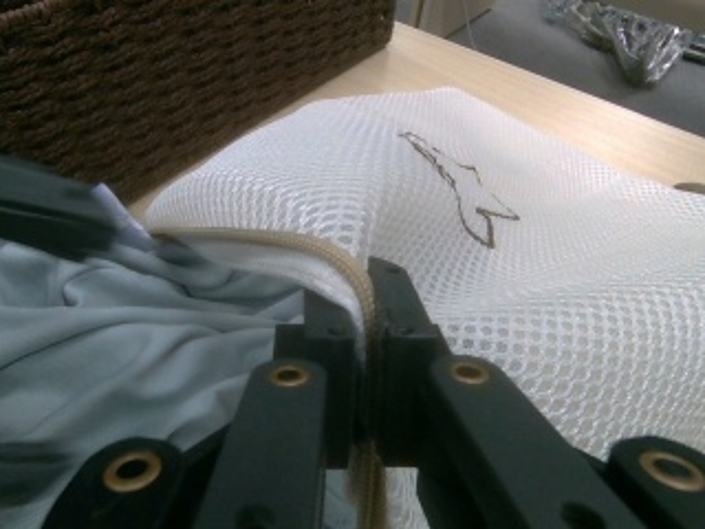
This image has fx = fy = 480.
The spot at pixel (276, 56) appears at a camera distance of 32.3 cm.
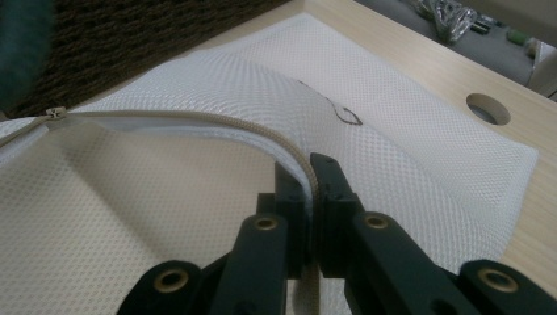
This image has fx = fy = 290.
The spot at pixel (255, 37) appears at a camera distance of 32.3 cm.
